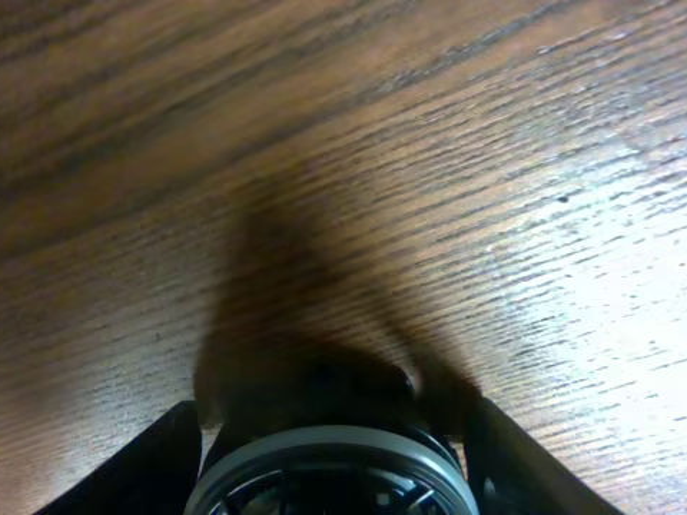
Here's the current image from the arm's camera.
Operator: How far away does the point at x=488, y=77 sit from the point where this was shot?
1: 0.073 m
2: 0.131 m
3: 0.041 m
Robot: 1
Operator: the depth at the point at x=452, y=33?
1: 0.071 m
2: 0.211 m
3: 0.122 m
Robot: 1
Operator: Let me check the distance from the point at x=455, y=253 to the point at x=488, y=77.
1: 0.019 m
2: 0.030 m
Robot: 2
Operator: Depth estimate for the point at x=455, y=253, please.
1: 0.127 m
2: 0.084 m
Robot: 2
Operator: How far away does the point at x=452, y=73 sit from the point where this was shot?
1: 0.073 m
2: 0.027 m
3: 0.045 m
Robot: 1
